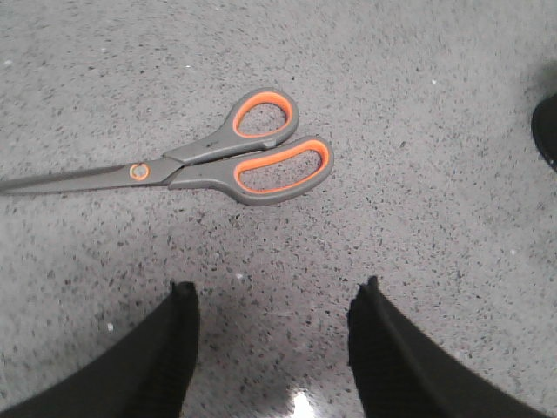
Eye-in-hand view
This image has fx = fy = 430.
3D dist the spot at 209,16 to the spot at 191,251: 17 centimeters
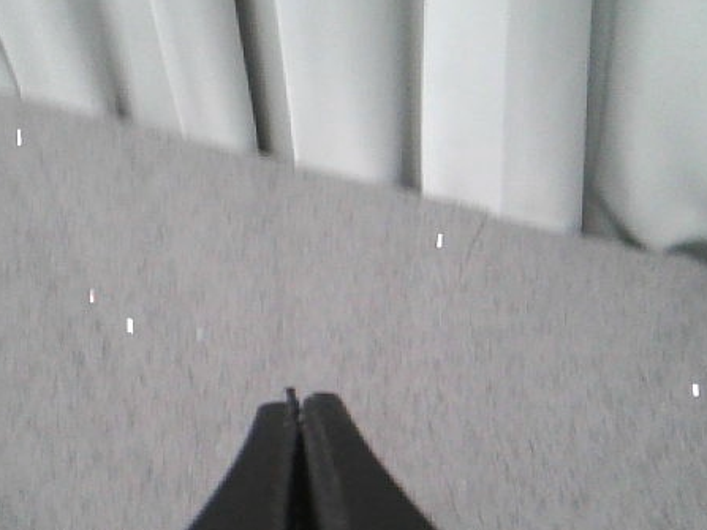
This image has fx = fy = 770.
3D dist the spot at 168,295 to the spot at 584,424: 30 centimeters
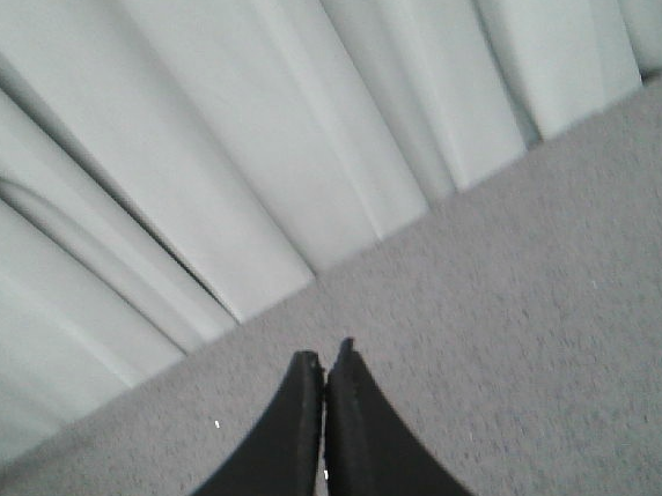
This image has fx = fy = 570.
3D dist the spot at 157,186 to the spot at 580,395: 41 centimeters
